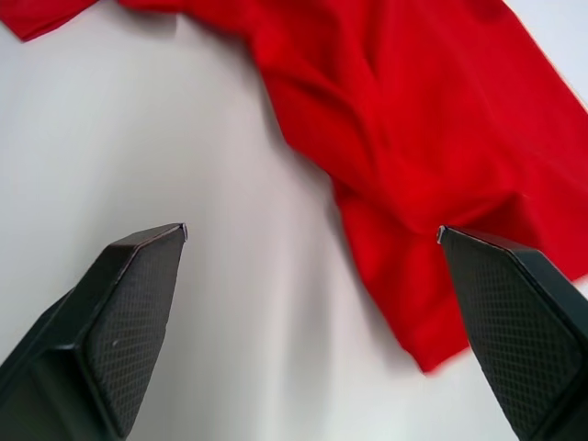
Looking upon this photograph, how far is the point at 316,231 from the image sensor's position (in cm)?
17.3

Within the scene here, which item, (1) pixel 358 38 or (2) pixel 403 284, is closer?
(2) pixel 403 284

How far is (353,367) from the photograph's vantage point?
0.149 meters

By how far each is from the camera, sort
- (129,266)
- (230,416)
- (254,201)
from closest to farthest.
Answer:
(129,266), (230,416), (254,201)

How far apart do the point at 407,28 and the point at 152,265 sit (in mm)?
212

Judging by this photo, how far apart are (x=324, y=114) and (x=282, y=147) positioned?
3.5 cm

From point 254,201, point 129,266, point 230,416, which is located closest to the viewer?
point 129,266

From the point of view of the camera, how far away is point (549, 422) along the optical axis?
6.0cm

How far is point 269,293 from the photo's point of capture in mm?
159

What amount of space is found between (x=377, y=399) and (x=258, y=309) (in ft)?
0.199

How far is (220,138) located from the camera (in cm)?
18.5

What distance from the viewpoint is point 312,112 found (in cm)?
16.2

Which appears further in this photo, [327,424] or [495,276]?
[327,424]

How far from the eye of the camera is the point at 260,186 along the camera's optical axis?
179 millimetres

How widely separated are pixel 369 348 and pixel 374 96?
4.66 inches

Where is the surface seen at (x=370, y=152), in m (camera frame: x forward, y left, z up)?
(0.154, -0.033, 0.028)

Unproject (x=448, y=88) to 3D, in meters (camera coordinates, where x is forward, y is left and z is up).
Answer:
(0.205, -0.089, 0.075)

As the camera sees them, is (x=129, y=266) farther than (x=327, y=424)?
No

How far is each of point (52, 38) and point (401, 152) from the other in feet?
0.605

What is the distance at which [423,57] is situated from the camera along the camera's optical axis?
212 millimetres

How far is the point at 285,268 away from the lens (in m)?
0.164

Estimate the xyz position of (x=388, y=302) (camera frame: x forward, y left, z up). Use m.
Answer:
(0.151, -0.040, -0.035)

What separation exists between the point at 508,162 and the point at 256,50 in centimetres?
14.6
